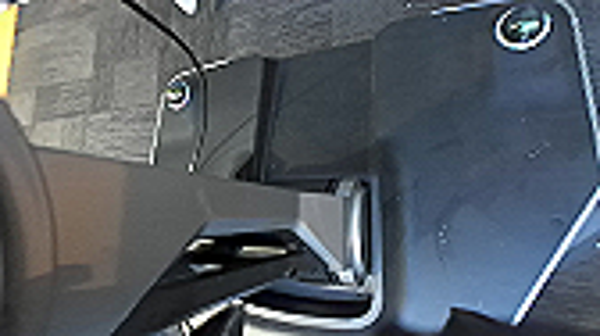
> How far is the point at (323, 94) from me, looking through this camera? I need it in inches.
approx. 20.3 inches
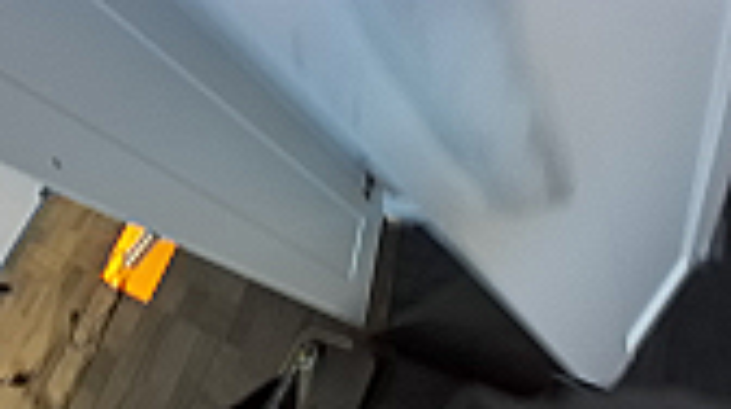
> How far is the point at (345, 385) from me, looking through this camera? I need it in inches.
approx. 32.4 inches
